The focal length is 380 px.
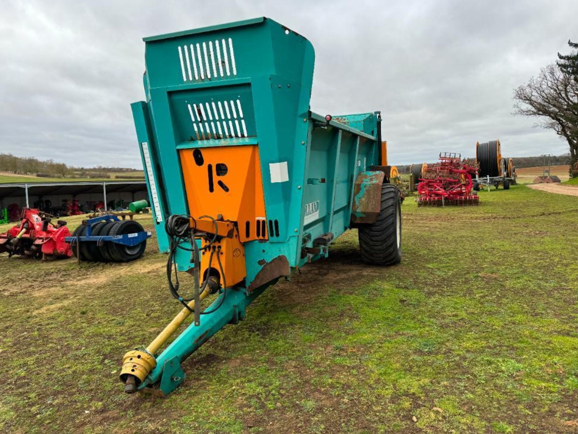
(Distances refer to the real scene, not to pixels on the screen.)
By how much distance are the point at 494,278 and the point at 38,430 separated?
4678 millimetres

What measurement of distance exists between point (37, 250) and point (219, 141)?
6608mm

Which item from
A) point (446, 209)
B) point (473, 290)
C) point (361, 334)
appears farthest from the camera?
point (446, 209)

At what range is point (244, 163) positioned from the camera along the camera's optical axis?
3.11 meters

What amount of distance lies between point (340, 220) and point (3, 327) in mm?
3849

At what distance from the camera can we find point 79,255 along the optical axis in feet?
23.2

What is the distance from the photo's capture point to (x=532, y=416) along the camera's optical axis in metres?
2.10

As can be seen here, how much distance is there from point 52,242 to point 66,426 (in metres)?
6.35

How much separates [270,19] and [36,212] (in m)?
7.46

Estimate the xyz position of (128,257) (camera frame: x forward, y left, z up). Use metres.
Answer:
(7.17, 2.99, -0.76)

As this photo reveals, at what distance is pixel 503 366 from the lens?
2.62 meters

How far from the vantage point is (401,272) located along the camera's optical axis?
5193 mm

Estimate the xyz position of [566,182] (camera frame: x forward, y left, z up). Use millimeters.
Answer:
(27493, -19984, 2483)

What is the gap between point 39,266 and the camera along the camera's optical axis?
23.5ft

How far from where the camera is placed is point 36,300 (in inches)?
195

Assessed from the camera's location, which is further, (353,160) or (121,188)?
(121,188)

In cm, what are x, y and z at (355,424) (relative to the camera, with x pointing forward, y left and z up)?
(213, -37, -115)

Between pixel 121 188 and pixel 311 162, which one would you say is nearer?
pixel 311 162

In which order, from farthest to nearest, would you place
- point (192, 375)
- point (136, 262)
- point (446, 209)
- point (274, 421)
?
point (446, 209)
point (136, 262)
point (192, 375)
point (274, 421)

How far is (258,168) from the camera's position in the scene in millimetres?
3103

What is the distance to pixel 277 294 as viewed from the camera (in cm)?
463

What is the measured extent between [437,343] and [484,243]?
465 cm

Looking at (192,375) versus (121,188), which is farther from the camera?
(121,188)
